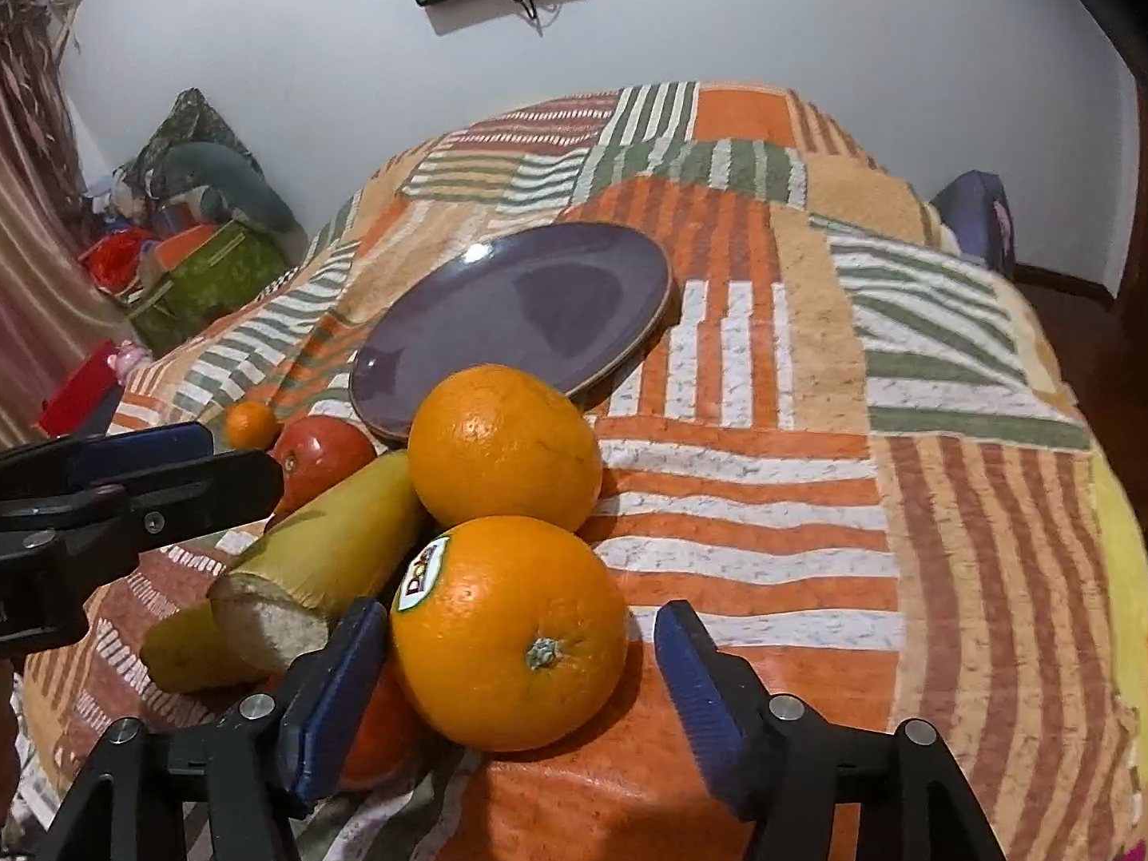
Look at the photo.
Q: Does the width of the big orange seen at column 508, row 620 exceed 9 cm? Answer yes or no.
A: no
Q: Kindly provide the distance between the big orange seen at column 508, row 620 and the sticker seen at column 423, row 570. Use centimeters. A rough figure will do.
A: 2 cm
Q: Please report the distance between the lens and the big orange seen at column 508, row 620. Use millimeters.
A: 103 mm
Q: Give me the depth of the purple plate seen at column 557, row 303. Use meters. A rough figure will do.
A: 0.26 m
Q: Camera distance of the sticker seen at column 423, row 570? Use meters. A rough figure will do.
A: 0.11 m
